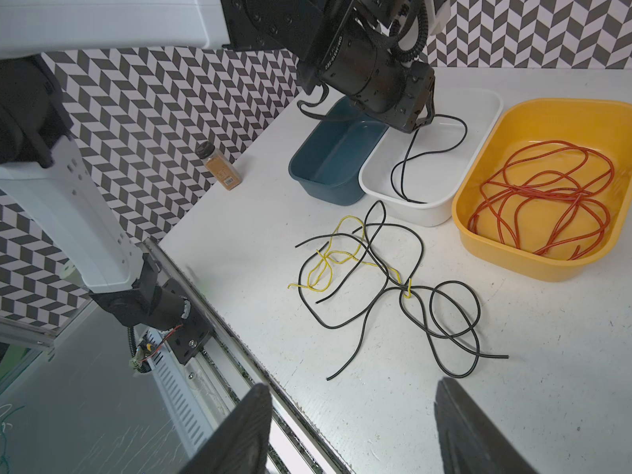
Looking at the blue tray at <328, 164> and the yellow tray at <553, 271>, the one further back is the blue tray.
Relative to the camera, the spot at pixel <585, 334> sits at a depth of 252 millimeters.
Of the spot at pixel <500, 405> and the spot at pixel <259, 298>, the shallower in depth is the spot at pixel <500, 405>.
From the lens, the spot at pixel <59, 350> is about 682 millimeters away.
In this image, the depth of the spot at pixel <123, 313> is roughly 432 millimeters.
